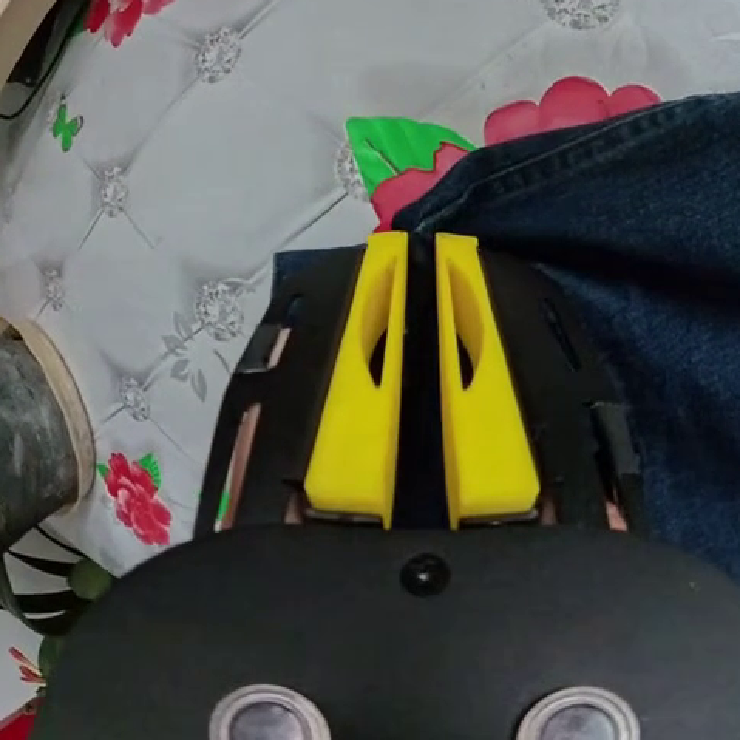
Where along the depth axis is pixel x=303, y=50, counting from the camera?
roughly 17.9 cm
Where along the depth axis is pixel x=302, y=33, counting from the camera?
roughly 17.7 cm
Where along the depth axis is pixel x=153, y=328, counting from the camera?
roughly 27.6 cm
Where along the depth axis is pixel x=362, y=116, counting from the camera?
roughly 18.0 cm
